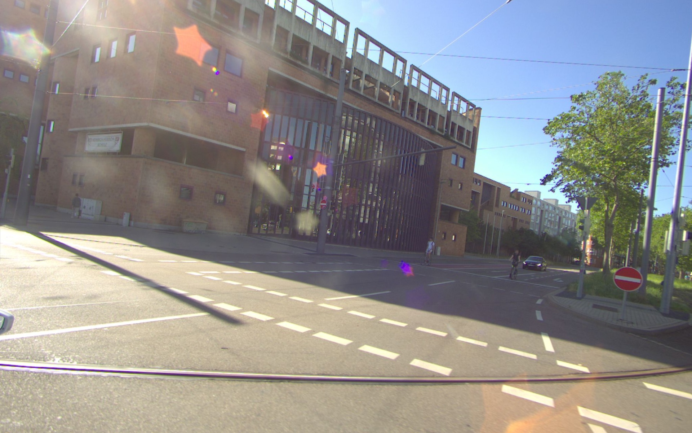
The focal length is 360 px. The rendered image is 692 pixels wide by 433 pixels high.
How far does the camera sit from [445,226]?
4540cm

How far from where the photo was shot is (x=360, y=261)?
2171 cm

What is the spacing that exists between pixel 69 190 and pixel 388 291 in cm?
2972

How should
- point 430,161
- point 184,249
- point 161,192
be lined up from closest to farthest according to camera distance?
point 184,249 → point 161,192 → point 430,161

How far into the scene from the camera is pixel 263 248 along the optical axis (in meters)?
21.7

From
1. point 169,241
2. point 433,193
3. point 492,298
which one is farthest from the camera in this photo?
point 433,193

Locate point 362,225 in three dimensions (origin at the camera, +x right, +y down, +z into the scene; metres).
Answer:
(1.34, -0.06, 32.00)

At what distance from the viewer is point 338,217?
37236 mm

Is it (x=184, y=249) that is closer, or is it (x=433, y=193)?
(x=184, y=249)

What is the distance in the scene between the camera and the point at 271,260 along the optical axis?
51.7ft

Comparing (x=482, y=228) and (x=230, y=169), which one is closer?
(x=230, y=169)

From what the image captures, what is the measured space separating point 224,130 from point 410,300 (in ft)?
71.0

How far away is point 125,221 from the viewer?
22809 mm

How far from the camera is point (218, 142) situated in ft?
84.8

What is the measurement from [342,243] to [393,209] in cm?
633

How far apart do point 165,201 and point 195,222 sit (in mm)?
2373

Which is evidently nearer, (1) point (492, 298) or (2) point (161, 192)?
(1) point (492, 298)

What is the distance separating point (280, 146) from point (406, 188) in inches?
533

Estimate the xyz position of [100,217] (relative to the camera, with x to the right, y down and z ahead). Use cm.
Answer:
(-1699, -57, 2444)

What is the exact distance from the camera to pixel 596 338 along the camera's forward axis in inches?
285

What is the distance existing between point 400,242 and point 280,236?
12598 mm

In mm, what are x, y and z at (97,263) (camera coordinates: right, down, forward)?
(-6553, 926, 9306)

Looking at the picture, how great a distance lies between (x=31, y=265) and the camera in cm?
787
